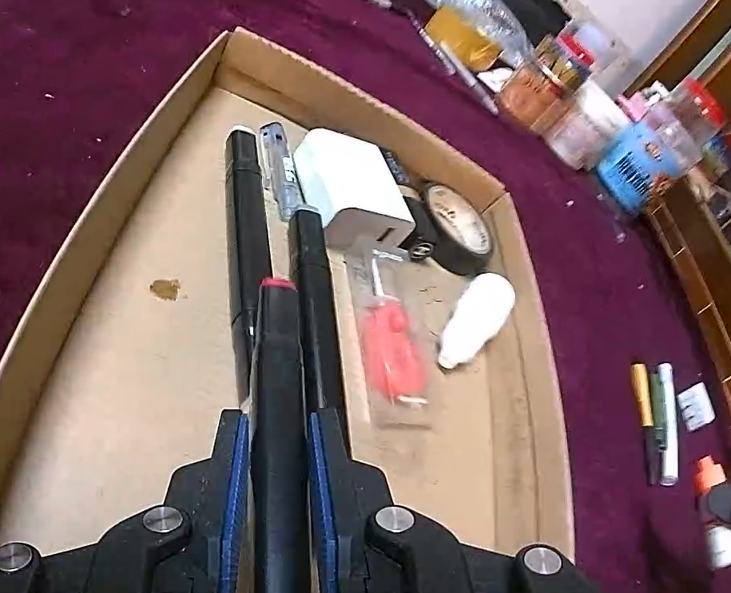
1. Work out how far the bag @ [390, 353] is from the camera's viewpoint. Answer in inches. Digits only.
8
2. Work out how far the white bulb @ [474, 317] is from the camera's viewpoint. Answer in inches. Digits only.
10
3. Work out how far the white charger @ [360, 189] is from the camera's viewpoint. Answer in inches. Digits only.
9
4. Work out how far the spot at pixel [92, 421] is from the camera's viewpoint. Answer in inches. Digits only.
5
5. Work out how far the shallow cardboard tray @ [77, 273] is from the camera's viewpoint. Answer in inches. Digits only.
5
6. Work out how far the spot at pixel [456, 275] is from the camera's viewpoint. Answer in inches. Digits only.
11
